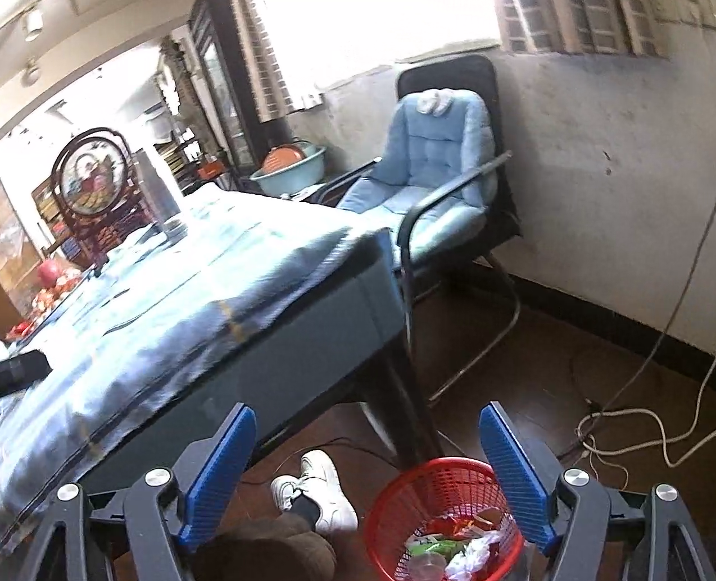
is the white shoe at <320, 487> more distant from the lens than the blue cushioned chair at <435, 170> no
Estimate, in the real 3D scene, the distance from the blue cushioned chair at <435, 170> to point <399, 371>. roughly 81.2cm
Could you estimate how far the red basket at <443, 529> is from the camera? roughly 44.6cm
camera to point <436, 291> distance pls roughly 146.0cm
Depth order question: does point <399, 371> come after point <456, 259> going away from the camera? no
So which is further, point <662, 365> or point <614, 447>? point <662, 365>
From the viewpoint of this shot, is point <482, 476> under 20cm away? no
From the camera, how far is point <406, 507>? roughly 44.0cm
